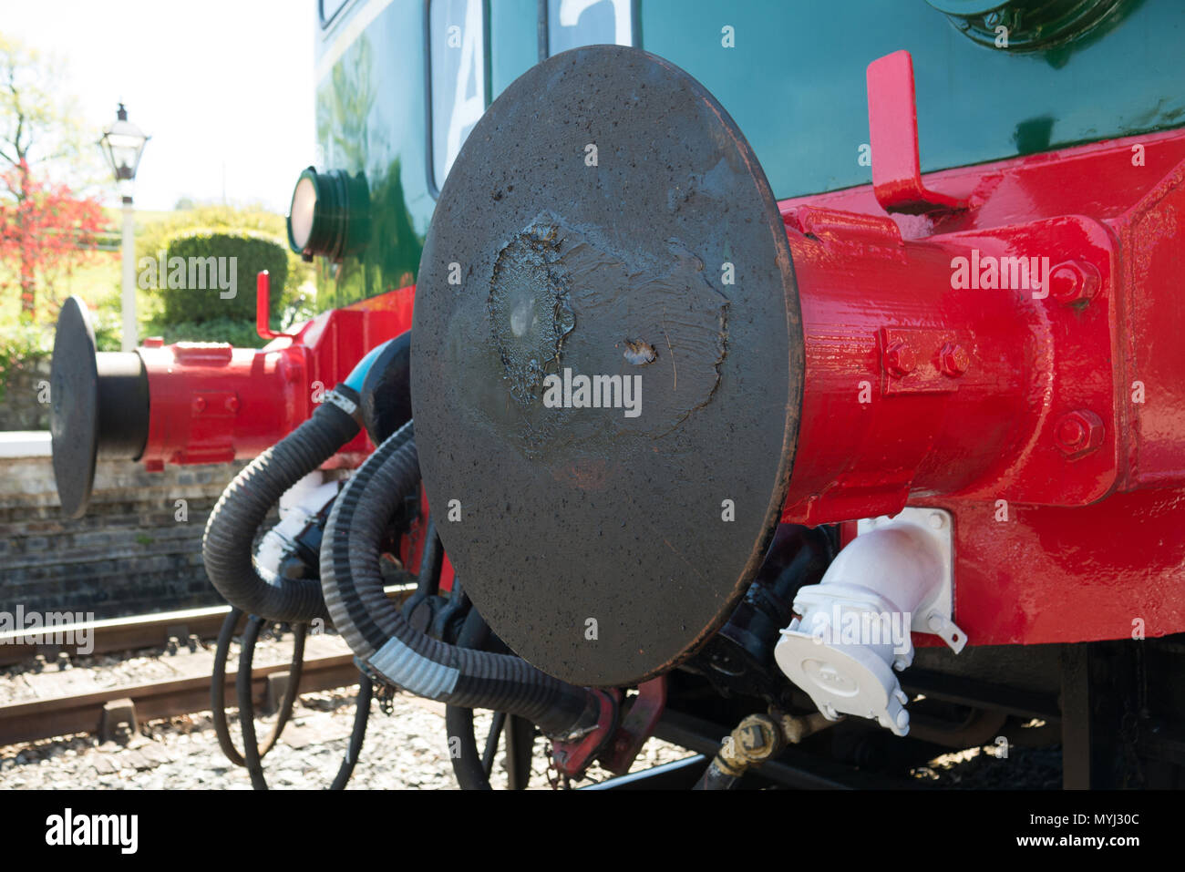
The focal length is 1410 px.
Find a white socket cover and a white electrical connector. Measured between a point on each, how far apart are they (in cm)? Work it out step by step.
White socket cover: pixel (845, 665), depth ~ 118.7 cm
White electrical connector: pixel (873, 618), depth ~ 119.5 cm
Difference across the image ~ 4.6 cm
Depth difference = 119.5 - 118.7 = 0.8 cm
Total distance = sqrt(difference across the image**2 + depth difference**2) = sqrt(4.6**2 + 0.8**2) = 4.7 cm
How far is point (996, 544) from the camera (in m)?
1.241
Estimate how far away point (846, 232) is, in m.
1.117
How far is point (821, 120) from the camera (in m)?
1.447
